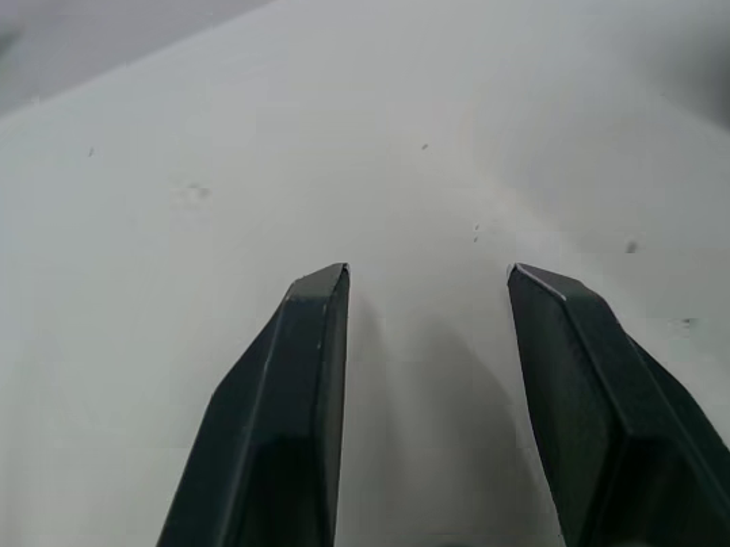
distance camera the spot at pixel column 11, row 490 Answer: Approx. 11.1 centimeters.
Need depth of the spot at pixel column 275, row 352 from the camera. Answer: Approx. 7.0 centimeters.
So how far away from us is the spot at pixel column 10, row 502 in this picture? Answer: Approx. 10.9 centimeters.
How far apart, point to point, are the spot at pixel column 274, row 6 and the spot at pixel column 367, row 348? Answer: Approx. 20.4 centimeters.
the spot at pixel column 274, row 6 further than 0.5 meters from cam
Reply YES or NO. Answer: NO.
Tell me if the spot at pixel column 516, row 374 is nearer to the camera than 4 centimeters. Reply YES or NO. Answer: NO.
